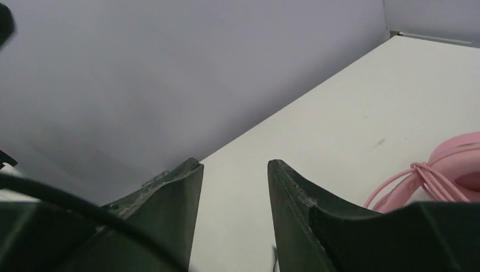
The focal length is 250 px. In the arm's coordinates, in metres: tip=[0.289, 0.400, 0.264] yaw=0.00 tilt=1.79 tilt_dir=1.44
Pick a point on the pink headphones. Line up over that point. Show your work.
Pink headphones: pixel (453, 170)
Going straight down, the gripper lands: below the image
Gap right in the image ≈ 0.163 m
Gap up in the image ≈ 0.074 m
Image right, in the arm's axes = (cos(yaw), sin(yaw)) = (cos(0.00), sin(0.00)) = (1.000, 0.000)
Image up, in the arm's axes = (-sin(yaw), cos(yaw)) = (0.000, 1.000)
Move = gap right * image right + gap up * image up = 0.163 * (1.000, 0.000) + 0.074 * (0.000, 1.000) = (0.163, 0.074) m
New position = tip + move = (0.289, 0.400) + (0.163, 0.074) = (0.452, 0.474) m
Distance to move = sqrt(0.163^2 + 0.074^2) = 0.179 m
Lined up already (within 0.02 m)? 0.179 >= 0.02, so no
